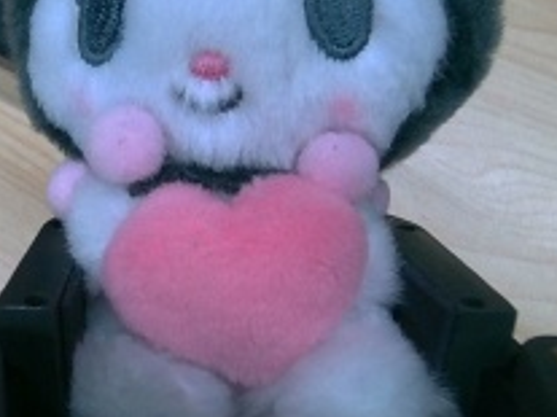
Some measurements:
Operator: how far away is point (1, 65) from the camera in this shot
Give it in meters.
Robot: about 0.261 m
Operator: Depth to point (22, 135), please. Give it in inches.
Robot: about 10.1 in
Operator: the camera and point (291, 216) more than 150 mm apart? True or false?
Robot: false
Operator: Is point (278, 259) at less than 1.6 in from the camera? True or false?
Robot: false
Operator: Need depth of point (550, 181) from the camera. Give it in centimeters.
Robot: about 26.9 cm
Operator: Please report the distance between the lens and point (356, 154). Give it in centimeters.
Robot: about 7.9 cm
